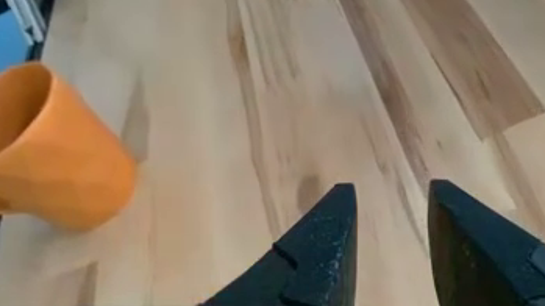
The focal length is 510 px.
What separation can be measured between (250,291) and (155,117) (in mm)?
383

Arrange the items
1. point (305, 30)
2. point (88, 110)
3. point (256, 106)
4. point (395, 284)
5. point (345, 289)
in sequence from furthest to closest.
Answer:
point (305, 30)
point (256, 106)
point (88, 110)
point (395, 284)
point (345, 289)

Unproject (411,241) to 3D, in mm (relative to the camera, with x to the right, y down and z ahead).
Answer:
(77, 49, 276)

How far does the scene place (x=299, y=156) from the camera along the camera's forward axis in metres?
0.344

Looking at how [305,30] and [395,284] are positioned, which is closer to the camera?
[395,284]

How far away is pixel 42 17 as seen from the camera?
2.022 feet

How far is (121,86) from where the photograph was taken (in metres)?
0.480

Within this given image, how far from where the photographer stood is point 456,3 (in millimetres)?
359

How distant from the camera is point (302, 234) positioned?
8.0 cm

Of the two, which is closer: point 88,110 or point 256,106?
point 88,110

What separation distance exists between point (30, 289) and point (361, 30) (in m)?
0.301

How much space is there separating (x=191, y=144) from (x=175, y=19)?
17.0 cm

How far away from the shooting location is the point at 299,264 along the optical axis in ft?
0.231

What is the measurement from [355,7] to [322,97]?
3.74 inches

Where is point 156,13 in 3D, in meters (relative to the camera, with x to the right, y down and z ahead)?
(-0.117, -0.144, 0.530)

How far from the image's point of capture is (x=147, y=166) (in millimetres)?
404

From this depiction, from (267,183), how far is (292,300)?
28.1 centimetres

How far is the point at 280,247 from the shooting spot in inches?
3.02

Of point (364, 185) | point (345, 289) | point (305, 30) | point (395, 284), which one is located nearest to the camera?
point (345, 289)

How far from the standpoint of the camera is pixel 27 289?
38.3 cm

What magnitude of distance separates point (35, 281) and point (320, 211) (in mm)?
349

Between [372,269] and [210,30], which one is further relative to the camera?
[210,30]

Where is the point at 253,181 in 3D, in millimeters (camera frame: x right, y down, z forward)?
(-11, 19, 349)
